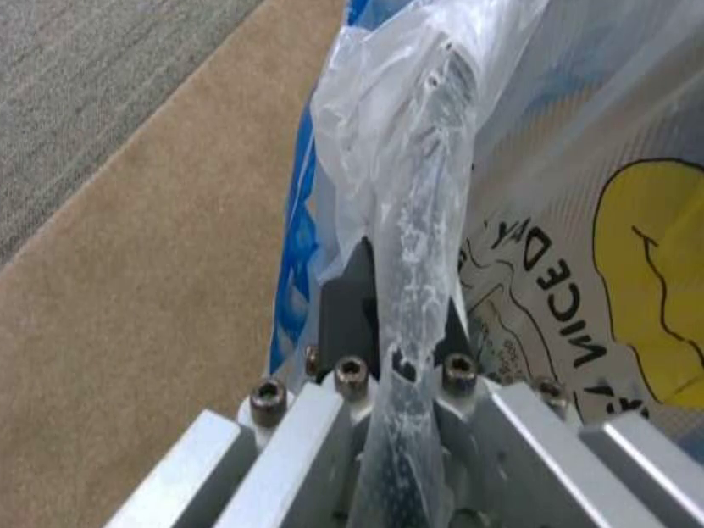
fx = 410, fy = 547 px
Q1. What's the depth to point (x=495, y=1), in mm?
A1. About 127 mm.

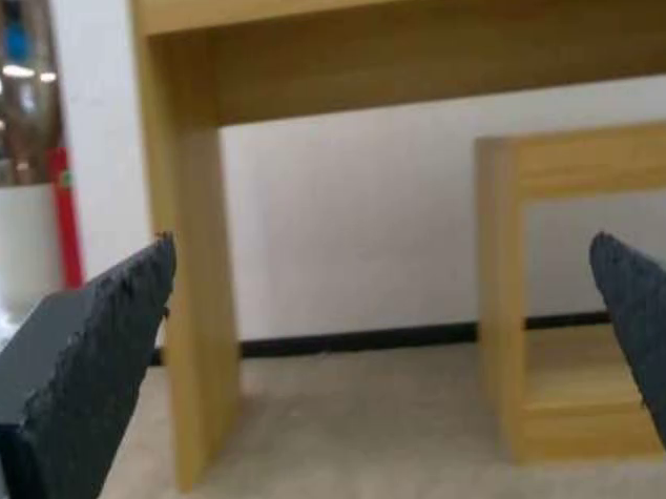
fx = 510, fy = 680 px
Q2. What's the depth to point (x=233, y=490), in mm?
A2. About 961 mm.

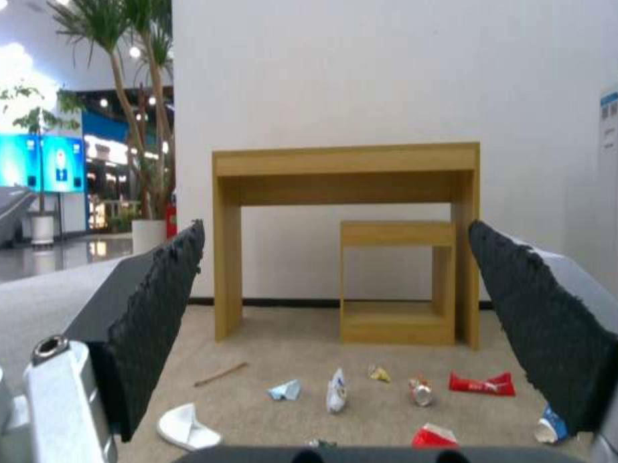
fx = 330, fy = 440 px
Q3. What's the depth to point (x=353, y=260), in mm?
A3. About 2160 mm.

